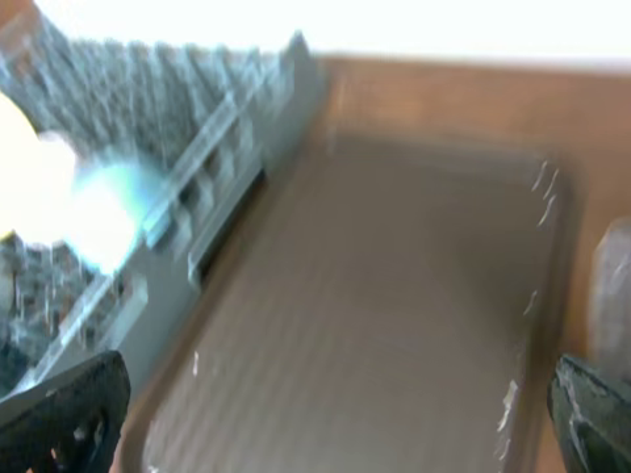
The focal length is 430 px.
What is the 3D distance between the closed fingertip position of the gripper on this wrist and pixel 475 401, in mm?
260

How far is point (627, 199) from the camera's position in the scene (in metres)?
0.363

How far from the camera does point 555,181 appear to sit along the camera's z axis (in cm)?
38.9

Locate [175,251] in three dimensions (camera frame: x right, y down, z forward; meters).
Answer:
(-0.128, 0.014, 0.398)

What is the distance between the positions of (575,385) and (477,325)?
272 mm

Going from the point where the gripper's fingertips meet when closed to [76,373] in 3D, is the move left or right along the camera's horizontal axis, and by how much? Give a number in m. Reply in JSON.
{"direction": "left", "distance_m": 0.049}

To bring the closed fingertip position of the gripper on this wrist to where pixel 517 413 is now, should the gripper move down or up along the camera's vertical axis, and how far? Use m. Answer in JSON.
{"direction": "down", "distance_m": 0.092}

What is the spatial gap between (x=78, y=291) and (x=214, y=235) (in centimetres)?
16.2

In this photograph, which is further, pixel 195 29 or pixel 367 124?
pixel 195 29

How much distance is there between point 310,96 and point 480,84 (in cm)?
20.1

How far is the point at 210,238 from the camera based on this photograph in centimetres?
43.0

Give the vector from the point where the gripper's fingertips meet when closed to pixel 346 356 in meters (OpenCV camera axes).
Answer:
(0.022, 0.066, 0.261)

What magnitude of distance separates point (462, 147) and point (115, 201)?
1.120 feet

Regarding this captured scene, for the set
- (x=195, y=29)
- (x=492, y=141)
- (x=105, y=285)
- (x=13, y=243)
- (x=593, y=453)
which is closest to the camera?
(x=593, y=453)

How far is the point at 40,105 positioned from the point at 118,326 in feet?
1.552

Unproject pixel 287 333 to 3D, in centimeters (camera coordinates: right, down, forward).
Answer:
(-2.5, 8.6, 38.3)

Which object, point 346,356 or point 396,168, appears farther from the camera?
point 396,168

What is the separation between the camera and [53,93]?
2.170 feet

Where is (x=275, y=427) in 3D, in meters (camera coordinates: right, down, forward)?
(-0.032, 0.152, 0.341)

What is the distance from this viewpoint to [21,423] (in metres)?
0.067

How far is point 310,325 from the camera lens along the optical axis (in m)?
0.381

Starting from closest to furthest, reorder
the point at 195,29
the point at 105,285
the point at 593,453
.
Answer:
1. the point at 593,453
2. the point at 105,285
3. the point at 195,29

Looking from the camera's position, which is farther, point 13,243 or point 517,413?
point 13,243

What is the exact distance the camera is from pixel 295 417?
0.341 meters

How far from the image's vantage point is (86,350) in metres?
0.342

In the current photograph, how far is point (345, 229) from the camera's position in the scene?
428mm
